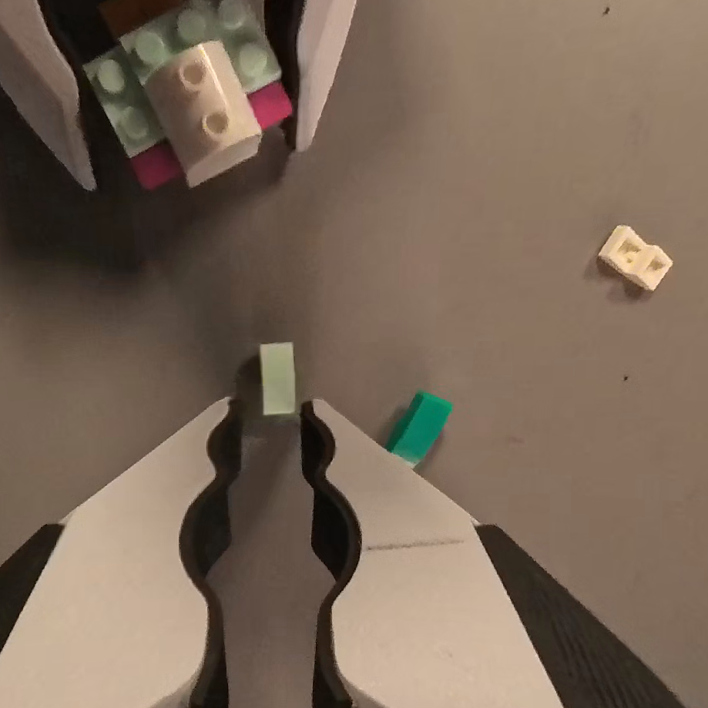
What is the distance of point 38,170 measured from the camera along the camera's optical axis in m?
0.138

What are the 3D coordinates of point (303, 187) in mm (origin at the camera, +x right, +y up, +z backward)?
(-13, 37, -152)

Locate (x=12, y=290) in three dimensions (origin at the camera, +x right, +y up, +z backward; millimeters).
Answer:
(-80, 14, -139)

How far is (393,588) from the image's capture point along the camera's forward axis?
0.081m

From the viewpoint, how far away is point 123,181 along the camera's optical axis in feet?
0.467

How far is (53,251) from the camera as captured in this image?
14.0 centimetres

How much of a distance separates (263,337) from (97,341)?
40 millimetres

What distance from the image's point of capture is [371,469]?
10.8 cm

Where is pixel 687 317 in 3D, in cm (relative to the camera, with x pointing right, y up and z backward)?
(8.3, 0.7, -17.6)

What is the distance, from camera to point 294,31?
0.392ft

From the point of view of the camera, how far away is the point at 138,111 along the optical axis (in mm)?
117

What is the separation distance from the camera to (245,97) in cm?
11.7

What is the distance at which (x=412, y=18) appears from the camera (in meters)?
0.154
